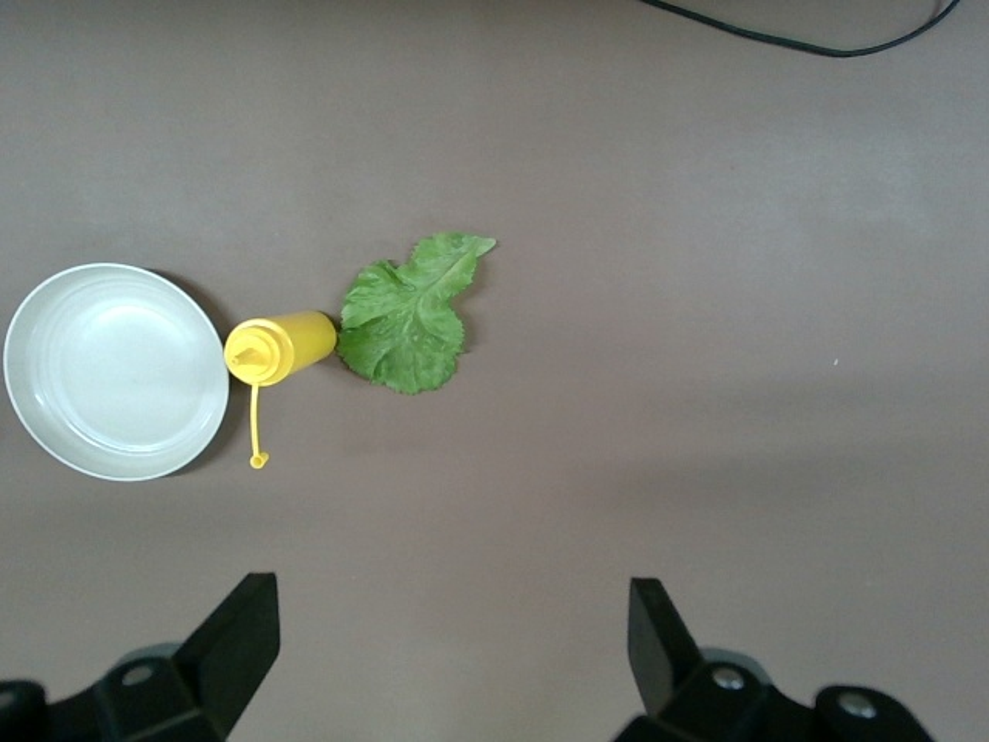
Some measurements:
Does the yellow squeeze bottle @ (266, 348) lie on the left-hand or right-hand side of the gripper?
Left.
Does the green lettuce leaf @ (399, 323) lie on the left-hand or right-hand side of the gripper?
Left.
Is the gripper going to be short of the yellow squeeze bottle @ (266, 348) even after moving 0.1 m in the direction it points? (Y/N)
Y.
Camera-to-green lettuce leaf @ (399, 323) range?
About 0.535 m.
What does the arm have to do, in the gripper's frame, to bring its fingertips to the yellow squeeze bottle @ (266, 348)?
Left 0.143 m, up 0.048 m, forward 0.248 m.
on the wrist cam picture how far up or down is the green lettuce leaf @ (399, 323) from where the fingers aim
Up 0.061 m.
